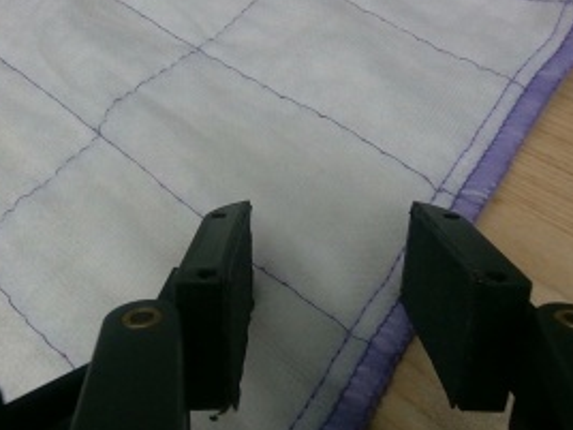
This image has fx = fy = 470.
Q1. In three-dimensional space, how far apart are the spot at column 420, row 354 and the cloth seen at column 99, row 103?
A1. roughly 11.3 cm

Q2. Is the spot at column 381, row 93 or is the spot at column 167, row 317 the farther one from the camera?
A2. The spot at column 381, row 93 is the farther one.

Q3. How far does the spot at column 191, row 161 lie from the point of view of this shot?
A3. Close to 13.0 cm.

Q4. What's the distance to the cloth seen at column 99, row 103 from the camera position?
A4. Approximately 13.9 cm.

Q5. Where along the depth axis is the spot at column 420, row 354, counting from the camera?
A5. I'd estimate 10.4 cm.

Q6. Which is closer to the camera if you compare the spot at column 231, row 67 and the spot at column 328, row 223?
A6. The spot at column 328, row 223 sits closer.

